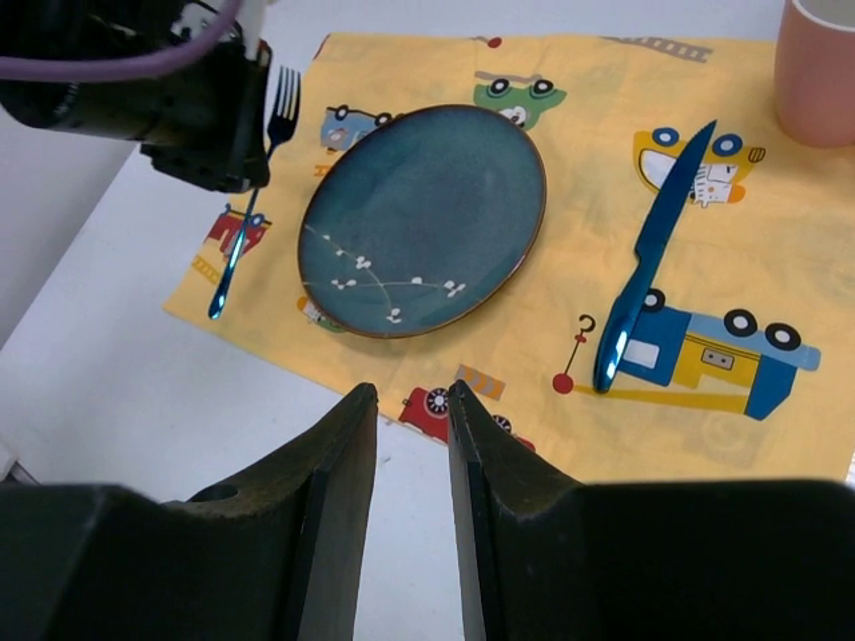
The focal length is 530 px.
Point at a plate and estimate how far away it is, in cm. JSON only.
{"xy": [420, 223], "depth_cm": 43.6}
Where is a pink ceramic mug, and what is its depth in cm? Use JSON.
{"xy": [815, 56], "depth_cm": 28.1}
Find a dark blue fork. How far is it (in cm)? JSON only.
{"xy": [286, 106], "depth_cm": 42.7}
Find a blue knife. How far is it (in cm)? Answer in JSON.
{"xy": [660, 223], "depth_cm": 35.8}
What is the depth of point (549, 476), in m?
0.082
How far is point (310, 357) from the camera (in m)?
0.437
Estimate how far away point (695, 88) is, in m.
0.388
